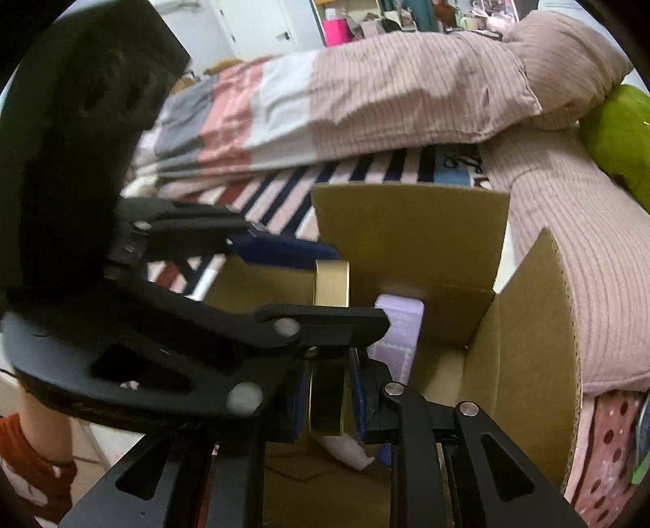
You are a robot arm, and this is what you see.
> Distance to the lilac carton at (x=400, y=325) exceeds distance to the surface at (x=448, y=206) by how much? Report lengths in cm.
4.3
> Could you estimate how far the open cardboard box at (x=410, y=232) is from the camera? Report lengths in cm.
15.5
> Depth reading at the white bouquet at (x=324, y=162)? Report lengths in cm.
Not in the image
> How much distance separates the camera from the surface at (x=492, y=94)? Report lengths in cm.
23.3
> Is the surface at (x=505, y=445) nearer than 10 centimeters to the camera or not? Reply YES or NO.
YES
